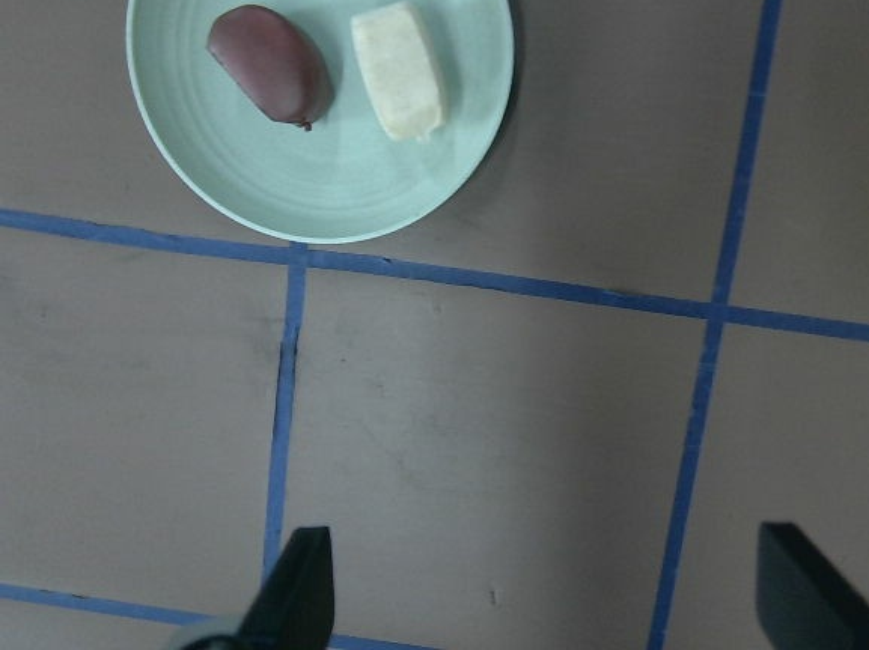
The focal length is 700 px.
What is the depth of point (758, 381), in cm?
40.2
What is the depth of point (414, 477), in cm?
41.7
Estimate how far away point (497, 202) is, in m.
0.391
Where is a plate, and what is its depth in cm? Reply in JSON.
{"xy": [336, 182], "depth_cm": 38.9}
